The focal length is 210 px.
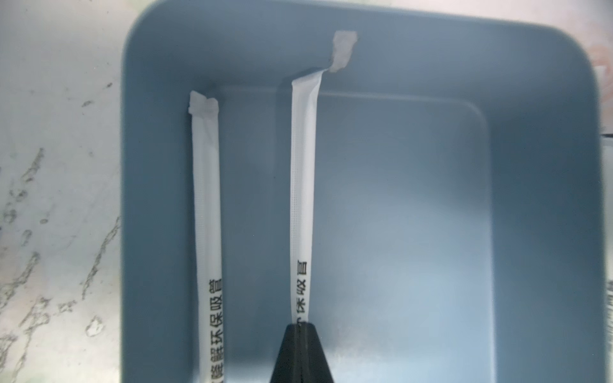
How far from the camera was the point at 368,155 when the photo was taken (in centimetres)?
11.4

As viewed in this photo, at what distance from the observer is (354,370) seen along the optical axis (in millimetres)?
113

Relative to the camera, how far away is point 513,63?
0.09 meters

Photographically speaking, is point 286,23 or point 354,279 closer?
point 286,23

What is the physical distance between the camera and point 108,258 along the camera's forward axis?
0.10 meters

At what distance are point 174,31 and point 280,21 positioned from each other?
0.04 m

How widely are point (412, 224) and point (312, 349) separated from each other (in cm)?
8.0

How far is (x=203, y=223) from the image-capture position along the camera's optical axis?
0.10 m

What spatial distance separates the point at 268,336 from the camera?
10.7 cm

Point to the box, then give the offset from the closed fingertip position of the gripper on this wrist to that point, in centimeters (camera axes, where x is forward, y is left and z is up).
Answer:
(414, 232), offset (2.2, -6.3, 3.6)

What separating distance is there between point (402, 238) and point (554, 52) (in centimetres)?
9.3

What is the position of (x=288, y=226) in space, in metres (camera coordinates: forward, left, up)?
(0.108, 0.006, -0.010)

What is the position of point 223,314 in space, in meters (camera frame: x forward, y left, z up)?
(0.102, 0.036, -0.049)

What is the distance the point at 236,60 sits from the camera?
9.1 centimetres

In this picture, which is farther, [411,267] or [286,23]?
[411,267]

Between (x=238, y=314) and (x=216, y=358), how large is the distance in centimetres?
2.1

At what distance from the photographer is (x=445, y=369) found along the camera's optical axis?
0.12m
